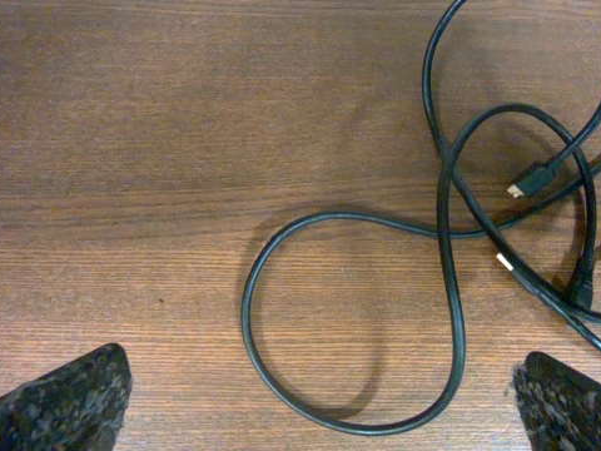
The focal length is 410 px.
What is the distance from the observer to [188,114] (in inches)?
11.19

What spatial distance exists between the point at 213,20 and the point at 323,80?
9.6 cm

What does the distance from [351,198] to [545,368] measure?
18.6cm

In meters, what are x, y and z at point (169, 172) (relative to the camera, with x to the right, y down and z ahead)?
(-0.085, -0.035, 0.273)

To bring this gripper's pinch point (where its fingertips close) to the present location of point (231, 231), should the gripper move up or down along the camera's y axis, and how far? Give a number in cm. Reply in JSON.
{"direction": "up", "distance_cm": 3.0}

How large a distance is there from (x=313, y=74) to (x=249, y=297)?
16.0 centimetres

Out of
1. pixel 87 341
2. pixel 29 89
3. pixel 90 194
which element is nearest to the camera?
pixel 87 341

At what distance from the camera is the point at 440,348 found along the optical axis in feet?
0.770

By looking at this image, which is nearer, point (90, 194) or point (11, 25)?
point (90, 194)

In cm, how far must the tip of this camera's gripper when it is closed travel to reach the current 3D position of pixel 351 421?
15.5

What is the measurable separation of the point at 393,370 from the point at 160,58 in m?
0.263

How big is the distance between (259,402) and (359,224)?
0.396 ft

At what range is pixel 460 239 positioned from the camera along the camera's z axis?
25.1 cm

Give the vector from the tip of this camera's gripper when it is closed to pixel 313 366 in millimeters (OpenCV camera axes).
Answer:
(1, 48, 142)

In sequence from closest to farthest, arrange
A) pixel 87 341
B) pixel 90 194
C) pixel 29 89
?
pixel 87 341 → pixel 90 194 → pixel 29 89

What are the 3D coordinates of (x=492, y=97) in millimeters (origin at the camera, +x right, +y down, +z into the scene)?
(136, -91, 276)

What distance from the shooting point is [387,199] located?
0.261m

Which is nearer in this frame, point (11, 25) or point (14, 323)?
point (14, 323)

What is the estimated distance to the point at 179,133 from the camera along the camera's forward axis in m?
0.281

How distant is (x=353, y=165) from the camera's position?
0.879 feet

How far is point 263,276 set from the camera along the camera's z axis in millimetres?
252

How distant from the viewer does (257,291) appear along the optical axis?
0.250 m

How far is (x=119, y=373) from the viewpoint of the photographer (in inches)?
3.67

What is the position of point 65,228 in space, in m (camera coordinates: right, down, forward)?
(-0.147, 0.002, 0.267)

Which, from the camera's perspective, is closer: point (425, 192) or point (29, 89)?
point (425, 192)

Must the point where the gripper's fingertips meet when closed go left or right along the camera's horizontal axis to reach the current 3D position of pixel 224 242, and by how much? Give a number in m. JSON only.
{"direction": "left", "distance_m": 0.053}

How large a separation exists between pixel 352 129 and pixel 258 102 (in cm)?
6.8
